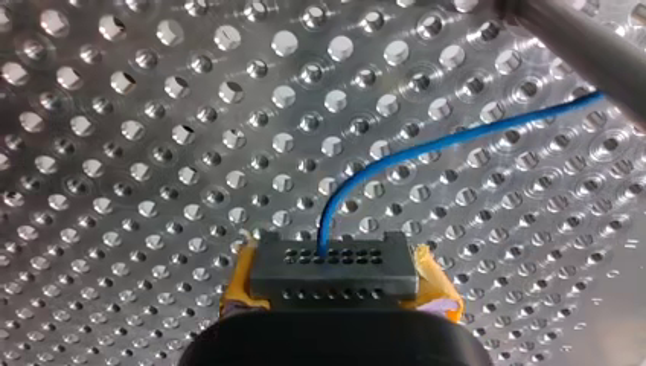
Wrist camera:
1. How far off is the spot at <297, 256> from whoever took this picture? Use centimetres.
Approx. 11.8 centimeters
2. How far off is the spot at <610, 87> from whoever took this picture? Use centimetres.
Approx. 10.1 centimeters
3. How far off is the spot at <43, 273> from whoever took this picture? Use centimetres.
Approx. 23.5 centimeters
